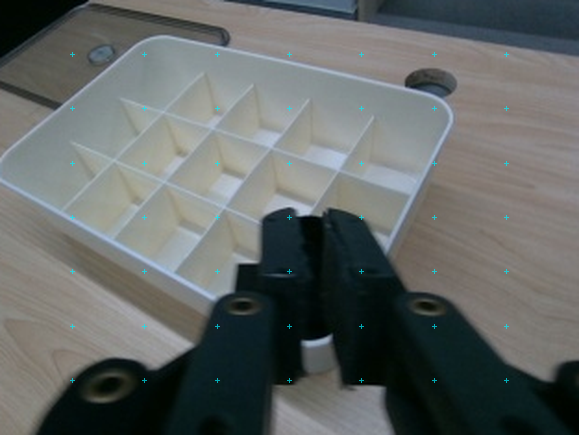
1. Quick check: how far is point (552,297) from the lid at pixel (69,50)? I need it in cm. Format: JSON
{"answer_cm": 61.5}
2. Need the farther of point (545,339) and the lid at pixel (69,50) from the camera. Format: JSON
{"answer": "lid at pixel (69,50)"}
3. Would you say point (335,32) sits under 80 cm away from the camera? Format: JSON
{"answer": true}
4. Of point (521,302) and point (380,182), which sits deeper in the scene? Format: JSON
{"answer": "point (380,182)"}
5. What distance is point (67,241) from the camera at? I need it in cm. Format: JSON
{"answer_cm": 34.1}
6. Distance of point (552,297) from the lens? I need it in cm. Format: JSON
{"answer_cm": 26.7}
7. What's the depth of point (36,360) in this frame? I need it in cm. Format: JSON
{"answer_cm": 28.2}
